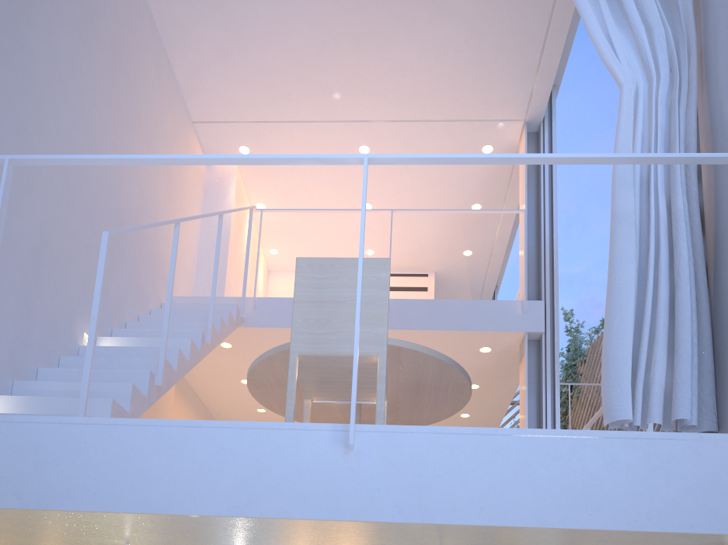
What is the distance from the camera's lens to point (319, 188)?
4.31 meters

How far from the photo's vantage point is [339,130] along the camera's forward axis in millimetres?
3937

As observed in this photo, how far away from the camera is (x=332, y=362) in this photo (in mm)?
1308

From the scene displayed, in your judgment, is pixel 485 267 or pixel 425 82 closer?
pixel 425 82

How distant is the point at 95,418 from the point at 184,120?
2917mm

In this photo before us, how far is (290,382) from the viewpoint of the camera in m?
1.26

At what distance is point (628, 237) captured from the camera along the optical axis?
1.33 metres

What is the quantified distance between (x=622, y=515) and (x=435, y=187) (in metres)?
3.41

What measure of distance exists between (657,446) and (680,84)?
827mm

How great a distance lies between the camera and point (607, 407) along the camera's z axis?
1160mm

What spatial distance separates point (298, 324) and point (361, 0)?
7.69 ft

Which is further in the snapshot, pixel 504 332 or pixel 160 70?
pixel 160 70

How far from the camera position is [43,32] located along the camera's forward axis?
2.41m

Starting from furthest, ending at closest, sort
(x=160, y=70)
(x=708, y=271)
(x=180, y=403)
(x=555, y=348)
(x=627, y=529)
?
(x=180, y=403), (x=160, y=70), (x=555, y=348), (x=708, y=271), (x=627, y=529)

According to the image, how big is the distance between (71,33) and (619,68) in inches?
73.8

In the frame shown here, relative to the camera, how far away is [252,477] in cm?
101

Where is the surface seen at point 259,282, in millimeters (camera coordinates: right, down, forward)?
(-721, 68, 4726)

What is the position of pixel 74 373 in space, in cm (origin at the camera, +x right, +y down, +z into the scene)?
(-92, 30, 204)

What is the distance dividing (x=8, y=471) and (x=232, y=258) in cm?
294

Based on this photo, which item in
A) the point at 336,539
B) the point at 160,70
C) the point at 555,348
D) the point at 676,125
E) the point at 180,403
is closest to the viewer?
the point at 336,539

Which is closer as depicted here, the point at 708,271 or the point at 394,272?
the point at 708,271

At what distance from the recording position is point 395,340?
5.02 feet

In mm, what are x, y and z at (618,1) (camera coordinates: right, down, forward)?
(535, -527, 1672)
